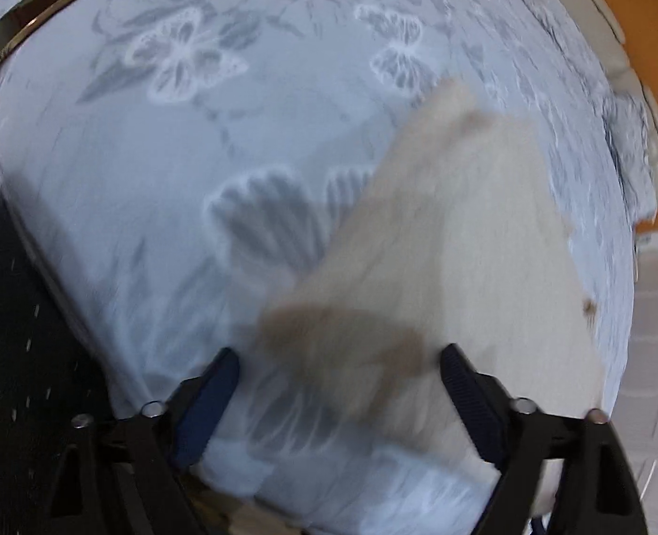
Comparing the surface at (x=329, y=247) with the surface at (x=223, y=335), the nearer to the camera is the surface at (x=223, y=335).
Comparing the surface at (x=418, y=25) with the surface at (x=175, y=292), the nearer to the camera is the surface at (x=175, y=292).
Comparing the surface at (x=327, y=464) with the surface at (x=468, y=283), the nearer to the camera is the surface at (x=327, y=464).
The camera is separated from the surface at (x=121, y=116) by 9.6 cm.
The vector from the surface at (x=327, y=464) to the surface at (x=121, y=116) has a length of 20.0 cm.
